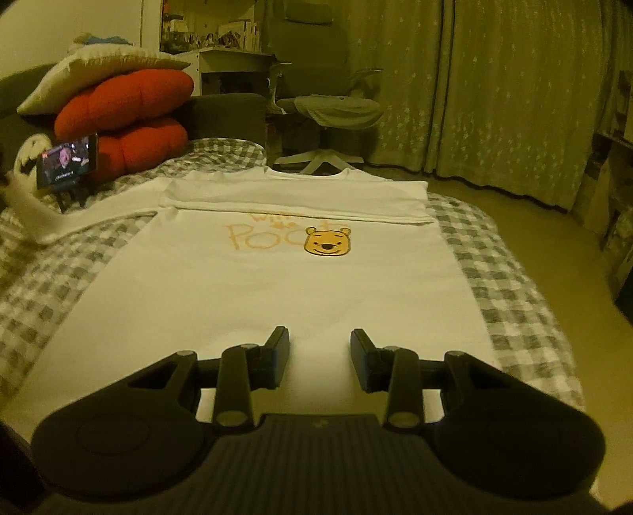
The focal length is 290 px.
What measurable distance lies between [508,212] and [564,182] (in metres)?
0.628

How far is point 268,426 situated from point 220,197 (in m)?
0.364

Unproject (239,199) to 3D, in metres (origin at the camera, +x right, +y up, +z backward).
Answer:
(-0.103, 0.083, -0.370)

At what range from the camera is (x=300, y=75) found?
4.565 feet

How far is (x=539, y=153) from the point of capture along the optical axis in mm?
1442

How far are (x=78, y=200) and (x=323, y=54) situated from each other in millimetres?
1574

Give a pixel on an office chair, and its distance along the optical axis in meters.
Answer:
(336, 111), 1.243 meters

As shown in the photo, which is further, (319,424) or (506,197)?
(506,197)

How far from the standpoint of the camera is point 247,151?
684 mm

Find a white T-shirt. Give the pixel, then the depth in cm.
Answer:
[253,285], 24.1 cm

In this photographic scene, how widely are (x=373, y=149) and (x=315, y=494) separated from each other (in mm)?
1967

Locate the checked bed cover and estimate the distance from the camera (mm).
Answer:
(510, 269), 285 mm

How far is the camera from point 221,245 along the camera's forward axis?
11.44 inches

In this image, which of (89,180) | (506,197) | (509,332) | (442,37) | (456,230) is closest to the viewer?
(509,332)

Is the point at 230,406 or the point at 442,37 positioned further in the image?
the point at 442,37

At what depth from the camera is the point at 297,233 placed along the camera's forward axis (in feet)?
1.031

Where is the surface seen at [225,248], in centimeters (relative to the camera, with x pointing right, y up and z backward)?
(-9.4, 1.5, -28.7)

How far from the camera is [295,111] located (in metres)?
1.317

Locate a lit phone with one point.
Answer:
[67,161]

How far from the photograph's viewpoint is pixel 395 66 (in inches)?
58.19

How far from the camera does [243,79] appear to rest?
1651mm

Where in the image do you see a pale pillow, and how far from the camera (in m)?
[99, 71], 0.394 m
